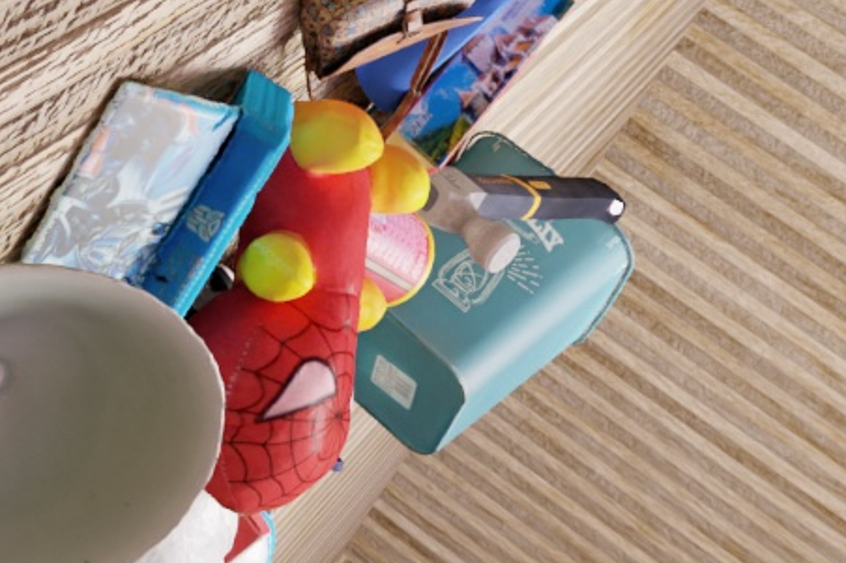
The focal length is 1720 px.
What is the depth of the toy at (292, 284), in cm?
90.0
